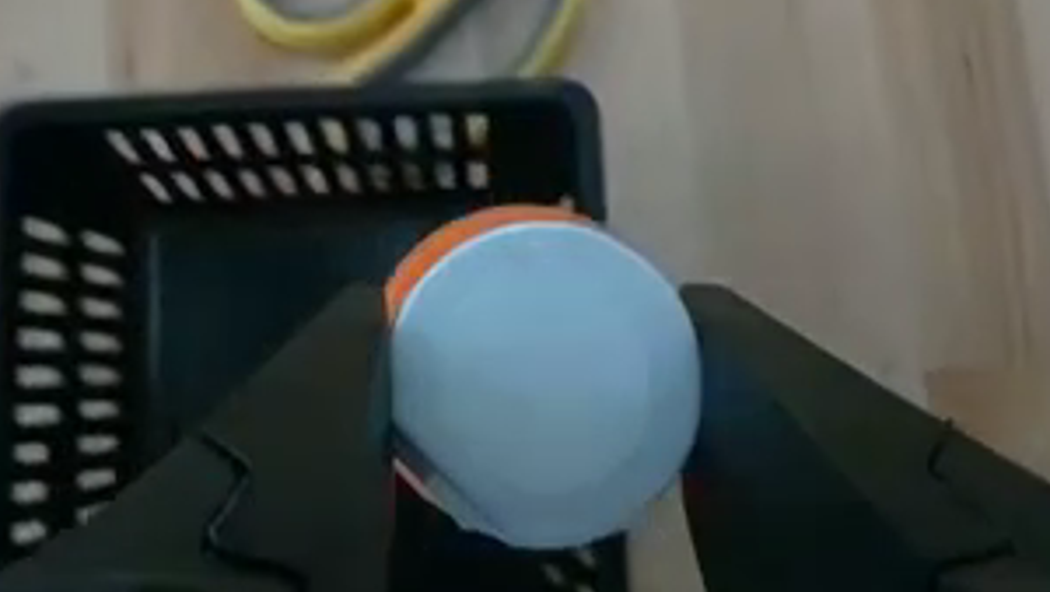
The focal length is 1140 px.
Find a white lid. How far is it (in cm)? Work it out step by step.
Position in the image: (537, 380)
Opposite edges: (534, 203), (555, 549)
Span in the image = sqrt((555 - 534)^2 + (549 - 203)^2) = 347 px
True span ≈ 3.0 cm
Distance = focal length * true span / span in the image = 1140 * 3.0 / 347 = 9.9 cm
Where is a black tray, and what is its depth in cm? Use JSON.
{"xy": [92, 141], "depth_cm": 21.3}
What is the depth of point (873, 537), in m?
0.065
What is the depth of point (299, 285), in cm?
25.0
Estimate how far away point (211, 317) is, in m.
0.250
